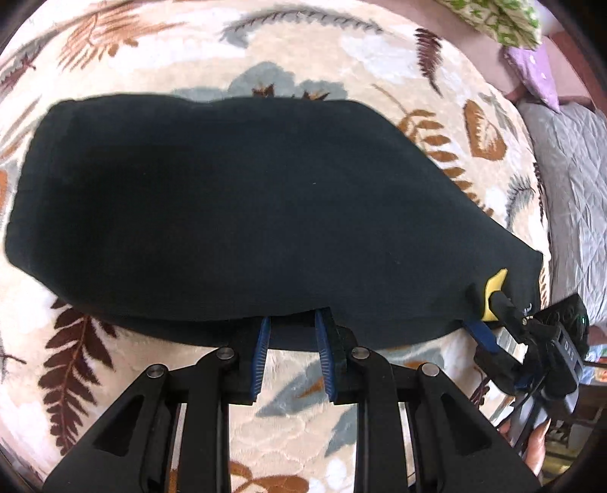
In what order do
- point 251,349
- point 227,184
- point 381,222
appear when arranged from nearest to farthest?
point 251,349 → point 227,184 → point 381,222

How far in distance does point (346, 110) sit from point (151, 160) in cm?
12.4

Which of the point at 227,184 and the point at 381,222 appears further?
the point at 381,222

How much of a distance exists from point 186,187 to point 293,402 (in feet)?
0.445

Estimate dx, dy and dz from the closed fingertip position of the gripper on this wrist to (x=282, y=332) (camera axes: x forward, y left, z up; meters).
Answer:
(-0.013, 0.004, -0.010)

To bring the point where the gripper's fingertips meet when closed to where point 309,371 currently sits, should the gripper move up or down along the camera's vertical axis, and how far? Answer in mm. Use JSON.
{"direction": "down", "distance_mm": 39}

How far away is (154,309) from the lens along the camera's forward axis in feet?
0.323

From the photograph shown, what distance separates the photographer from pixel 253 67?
0.137 meters

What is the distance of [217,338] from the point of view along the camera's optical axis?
0.355ft

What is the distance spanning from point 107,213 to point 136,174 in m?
0.026

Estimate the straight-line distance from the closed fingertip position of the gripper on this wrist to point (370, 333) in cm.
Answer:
5.1

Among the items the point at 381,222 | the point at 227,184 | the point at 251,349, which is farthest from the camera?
the point at 381,222

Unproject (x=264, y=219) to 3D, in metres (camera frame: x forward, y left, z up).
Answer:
(0.113, 0.013, 0.014)

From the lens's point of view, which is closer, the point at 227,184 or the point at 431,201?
the point at 227,184

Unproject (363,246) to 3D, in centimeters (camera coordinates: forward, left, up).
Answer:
(12.7, -4.1, 0.1)

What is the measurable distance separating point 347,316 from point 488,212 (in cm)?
22.6

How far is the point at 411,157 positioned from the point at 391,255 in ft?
0.252

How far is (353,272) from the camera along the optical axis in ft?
0.408

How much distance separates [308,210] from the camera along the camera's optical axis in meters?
0.120

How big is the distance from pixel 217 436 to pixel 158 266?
0.271 feet

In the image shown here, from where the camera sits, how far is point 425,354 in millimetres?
151

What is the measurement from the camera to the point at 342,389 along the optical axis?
0.209 feet

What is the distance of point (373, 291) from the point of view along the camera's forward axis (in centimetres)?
12.8

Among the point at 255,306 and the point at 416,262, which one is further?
the point at 416,262

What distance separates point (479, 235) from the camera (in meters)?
0.161

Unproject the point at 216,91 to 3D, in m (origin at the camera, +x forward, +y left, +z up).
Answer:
(0.128, 0.052, 0.108)

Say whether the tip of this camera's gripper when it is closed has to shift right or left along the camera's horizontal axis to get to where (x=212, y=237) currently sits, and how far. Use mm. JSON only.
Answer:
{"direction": "left", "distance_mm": 37}
